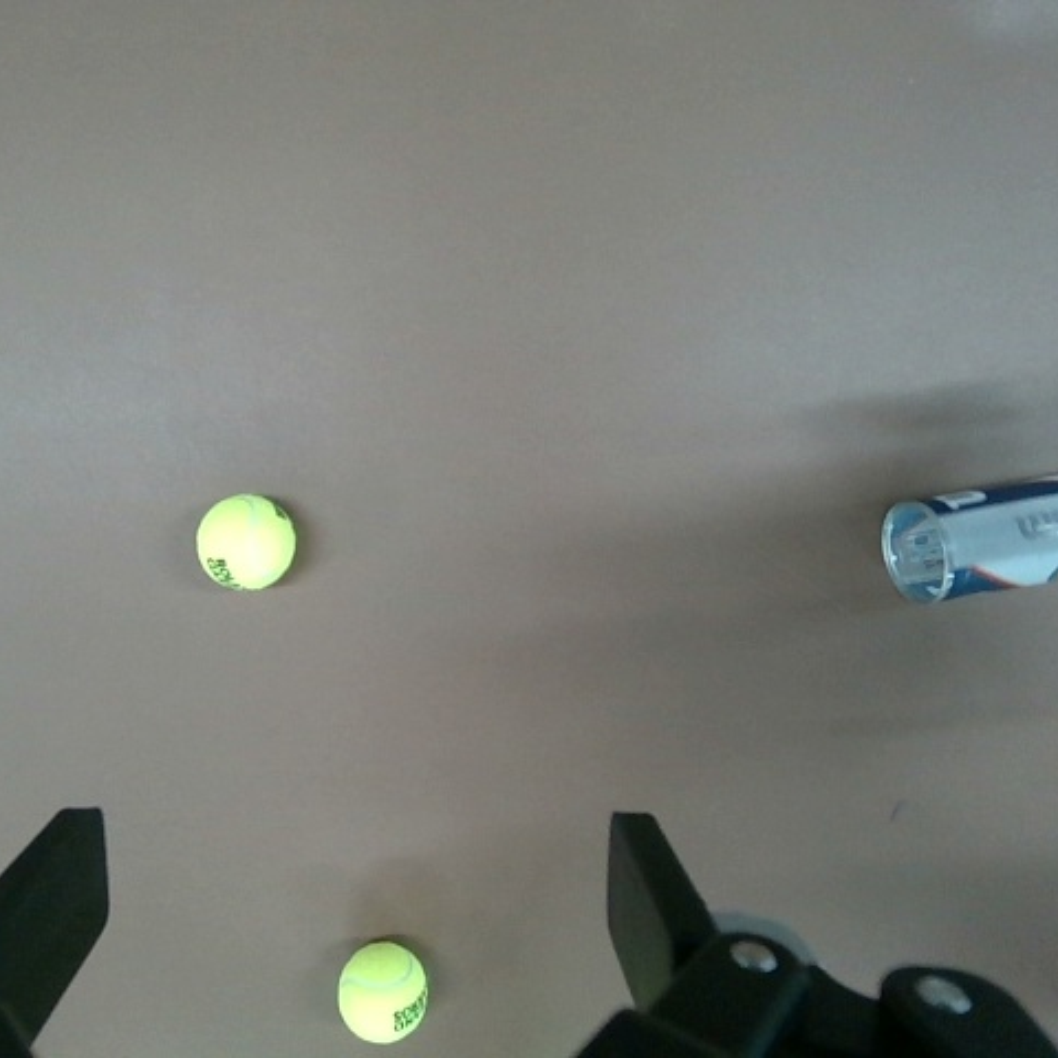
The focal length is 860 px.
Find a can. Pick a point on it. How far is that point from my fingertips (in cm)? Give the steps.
Where the fingertips would meet: pixel (356, 861), depth ≈ 16.4 cm
Can: pixel (999, 541), depth ≈ 58.5 cm
Forward = object depth - fingertip depth = 58.5 - 16.4 = 42.1 cm
Right of the fingertips ≈ 41.8 cm
Down from the fingertips ≈ -6.0 cm
Total distance = √(forward² + right² + down²) = √(42.1² + 41.8² + (-6.0)²) = 59.6 cm
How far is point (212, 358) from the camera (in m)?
0.628
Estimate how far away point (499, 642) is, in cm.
65.2
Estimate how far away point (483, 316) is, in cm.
62.8
